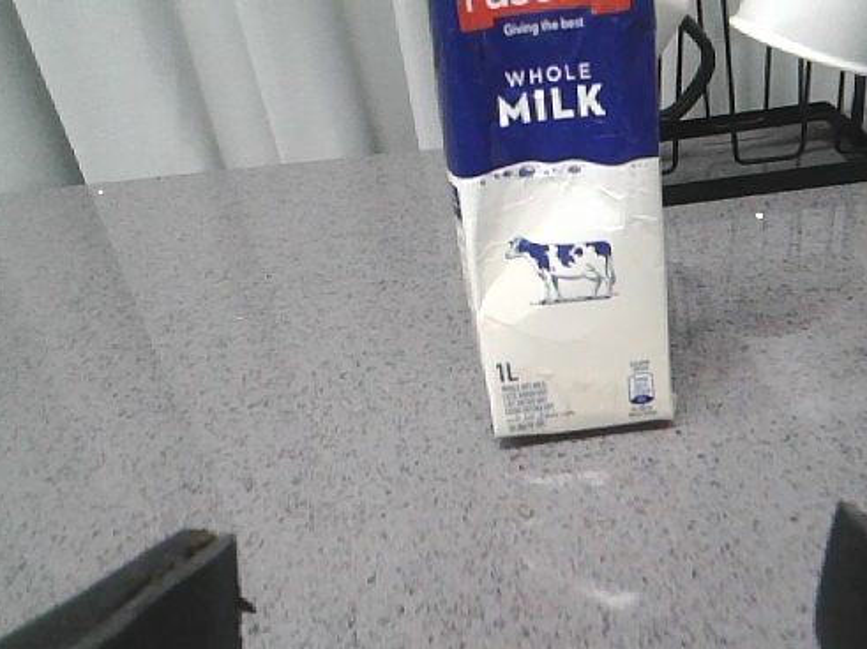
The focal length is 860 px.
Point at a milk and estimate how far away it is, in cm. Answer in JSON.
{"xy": [548, 80], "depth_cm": 28.4}
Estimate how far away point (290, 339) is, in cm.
46.5
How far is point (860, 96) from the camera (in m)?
0.59
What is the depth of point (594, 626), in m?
0.27
